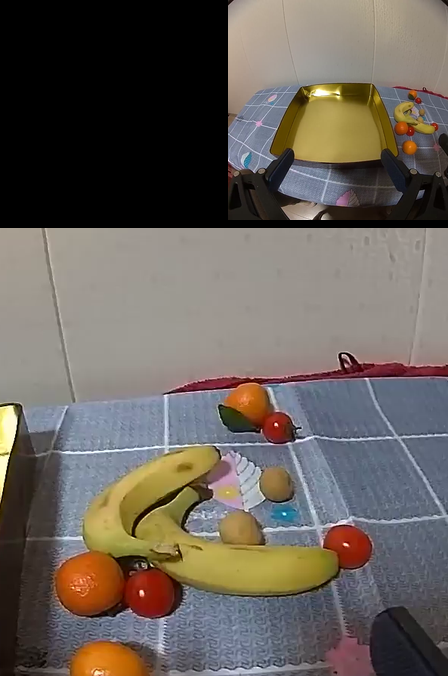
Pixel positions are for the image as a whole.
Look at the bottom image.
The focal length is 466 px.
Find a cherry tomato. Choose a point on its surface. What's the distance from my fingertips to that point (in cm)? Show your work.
Where the fingertips would meet: pixel (181, 598), depth ≈ 12.9 cm
Cherry tomato: pixel (151, 591), depth ≈ 25.7 cm
Forward = object depth - fingertip depth = 25.7 - 12.9 = 12.8 cm
Right of the fingertips ≈ -1.6 cm
Down from the fingertips ≈ 3.2 cm
Total distance = sqrt(forward^2 + right^2 + down^2) = sqrt(12.8^2 + (-1.6)^2 + 3.2^2) = 13.3 cm
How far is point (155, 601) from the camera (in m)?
0.257
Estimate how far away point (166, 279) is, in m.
0.441
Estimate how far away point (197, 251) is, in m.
0.424
